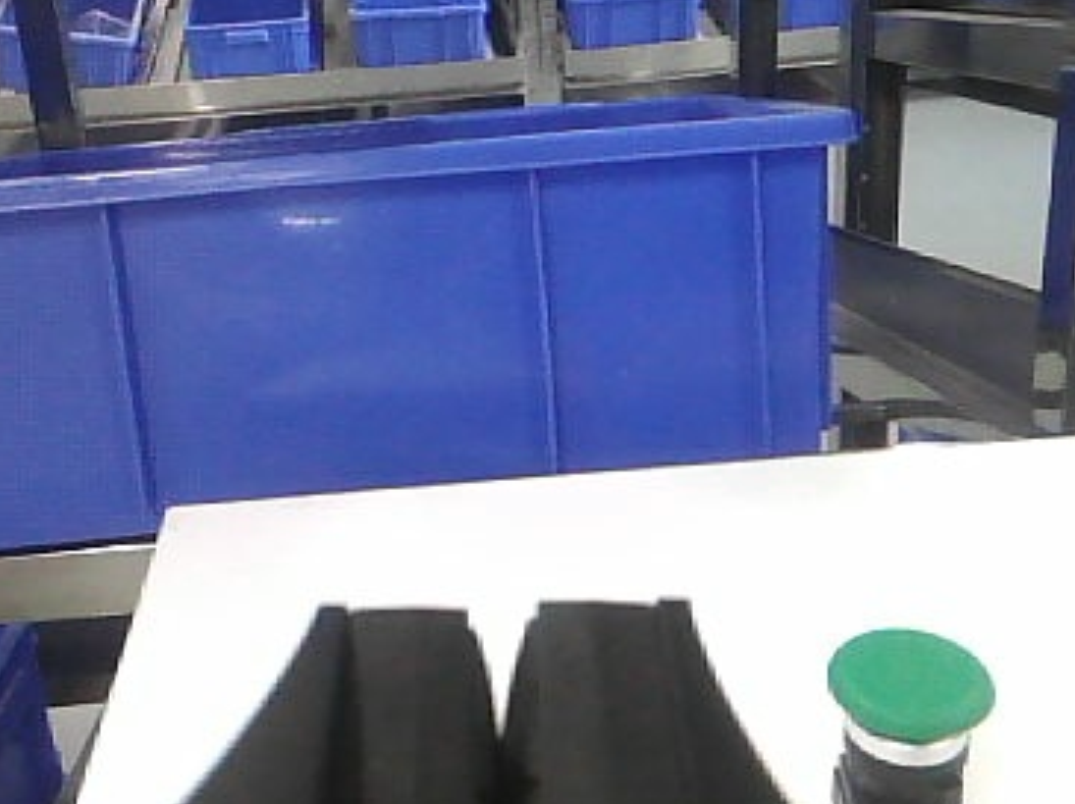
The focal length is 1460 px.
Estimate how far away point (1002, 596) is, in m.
0.501
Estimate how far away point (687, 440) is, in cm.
67.9
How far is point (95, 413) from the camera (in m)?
0.662
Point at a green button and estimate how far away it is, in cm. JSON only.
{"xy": [908, 684], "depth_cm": 34.3}
